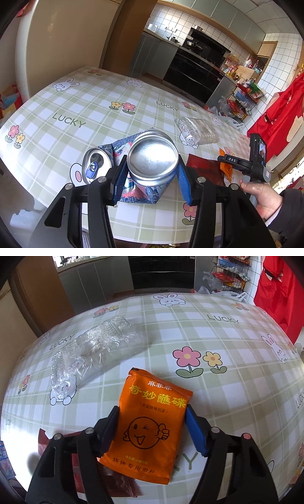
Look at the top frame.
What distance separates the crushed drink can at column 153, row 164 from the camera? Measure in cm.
10.2 cm.
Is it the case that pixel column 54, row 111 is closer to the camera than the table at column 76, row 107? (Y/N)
Y.
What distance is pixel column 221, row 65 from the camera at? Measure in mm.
1824 mm.
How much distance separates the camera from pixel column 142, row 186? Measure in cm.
9.6 cm.
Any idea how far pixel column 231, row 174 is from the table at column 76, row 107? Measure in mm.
492 mm.
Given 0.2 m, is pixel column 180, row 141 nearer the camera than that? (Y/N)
N.
